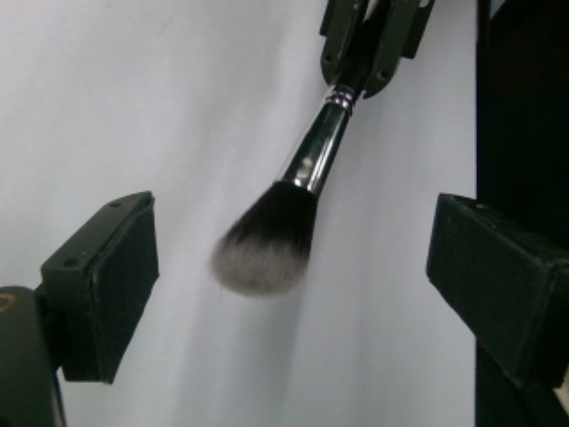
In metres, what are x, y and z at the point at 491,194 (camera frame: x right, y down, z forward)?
(0.127, -0.011, 0.247)

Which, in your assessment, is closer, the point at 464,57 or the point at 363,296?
the point at 363,296

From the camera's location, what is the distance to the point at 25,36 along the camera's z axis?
0.195 m

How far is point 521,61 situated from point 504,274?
9.40 inches

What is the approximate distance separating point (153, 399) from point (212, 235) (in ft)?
0.269

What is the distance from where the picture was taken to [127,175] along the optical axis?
19.3 centimetres

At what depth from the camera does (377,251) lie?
220 millimetres

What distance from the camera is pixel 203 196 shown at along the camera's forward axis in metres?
0.201

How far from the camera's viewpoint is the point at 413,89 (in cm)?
25.0

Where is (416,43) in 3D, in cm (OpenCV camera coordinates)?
(5.0, -6.5, 15.0)

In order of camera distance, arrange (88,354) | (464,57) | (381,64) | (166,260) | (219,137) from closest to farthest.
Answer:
(88,354) < (381,64) < (166,260) < (219,137) < (464,57)

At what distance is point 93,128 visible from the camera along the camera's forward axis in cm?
19.3

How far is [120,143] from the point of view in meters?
0.196

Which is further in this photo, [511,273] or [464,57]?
[464,57]

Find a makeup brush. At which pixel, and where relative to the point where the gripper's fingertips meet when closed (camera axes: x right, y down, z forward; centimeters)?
[296,200], offset (0.2, -0.6, 0.3)

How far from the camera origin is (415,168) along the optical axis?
0.779ft

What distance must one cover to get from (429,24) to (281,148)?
14.0 centimetres
